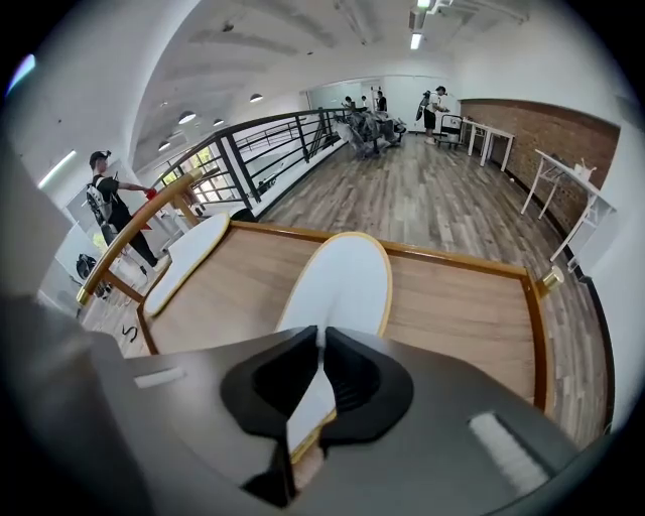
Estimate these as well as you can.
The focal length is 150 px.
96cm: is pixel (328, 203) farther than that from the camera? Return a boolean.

true

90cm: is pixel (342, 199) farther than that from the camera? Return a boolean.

true

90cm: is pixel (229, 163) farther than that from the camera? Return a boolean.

true

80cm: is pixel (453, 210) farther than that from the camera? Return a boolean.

true

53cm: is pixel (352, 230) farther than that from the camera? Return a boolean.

true

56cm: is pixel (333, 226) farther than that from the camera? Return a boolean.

true

